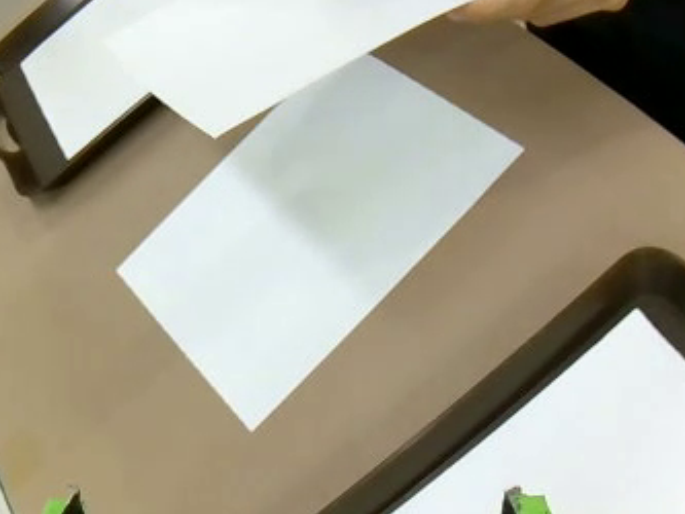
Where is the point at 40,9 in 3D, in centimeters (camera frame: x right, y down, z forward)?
(-36.8, -31.1, 82.8)

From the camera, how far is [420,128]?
1.951 ft

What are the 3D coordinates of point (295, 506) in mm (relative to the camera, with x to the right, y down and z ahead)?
(-32, 173, 493)

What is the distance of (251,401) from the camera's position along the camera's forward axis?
1.766 feet

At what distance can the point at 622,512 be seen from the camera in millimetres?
415

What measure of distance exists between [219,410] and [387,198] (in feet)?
0.683

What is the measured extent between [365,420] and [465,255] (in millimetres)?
139

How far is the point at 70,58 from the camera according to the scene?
0.793 meters

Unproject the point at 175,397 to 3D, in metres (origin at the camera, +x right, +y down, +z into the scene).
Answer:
(-0.130, 0.110, 0.560)

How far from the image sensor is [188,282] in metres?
0.605

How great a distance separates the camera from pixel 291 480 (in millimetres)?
502

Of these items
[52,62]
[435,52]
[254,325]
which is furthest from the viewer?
[52,62]

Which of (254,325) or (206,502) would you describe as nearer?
(206,502)

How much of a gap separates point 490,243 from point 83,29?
0.558m

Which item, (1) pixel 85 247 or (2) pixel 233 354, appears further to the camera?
(1) pixel 85 247

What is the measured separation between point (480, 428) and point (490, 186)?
186 mm

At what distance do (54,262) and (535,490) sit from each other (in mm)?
480

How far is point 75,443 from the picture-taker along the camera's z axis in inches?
22.64

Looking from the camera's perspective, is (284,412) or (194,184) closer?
(284,412)

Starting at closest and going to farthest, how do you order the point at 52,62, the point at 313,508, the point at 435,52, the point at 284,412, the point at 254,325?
1. the point at 313,508
2. the point at 284,412
3. the point at 254,325
4. the point at 435,52
5. the point at 52,62

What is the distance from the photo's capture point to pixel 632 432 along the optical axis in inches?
17.08

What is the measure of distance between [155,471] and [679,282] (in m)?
0.403

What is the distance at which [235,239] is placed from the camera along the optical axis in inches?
23.90
